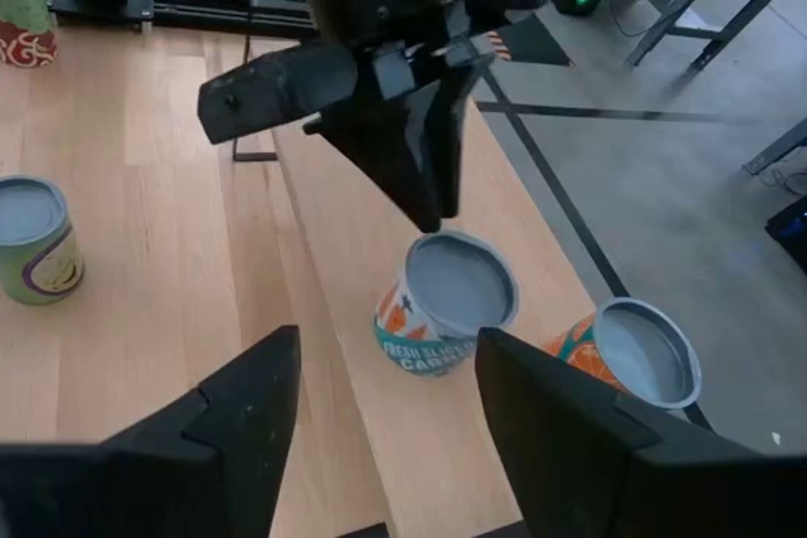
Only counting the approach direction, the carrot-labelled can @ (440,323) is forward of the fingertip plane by 11.7 cm.
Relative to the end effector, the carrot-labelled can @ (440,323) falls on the right.
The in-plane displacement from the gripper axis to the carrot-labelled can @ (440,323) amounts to 3.7 cm right and 5.4 cm down.
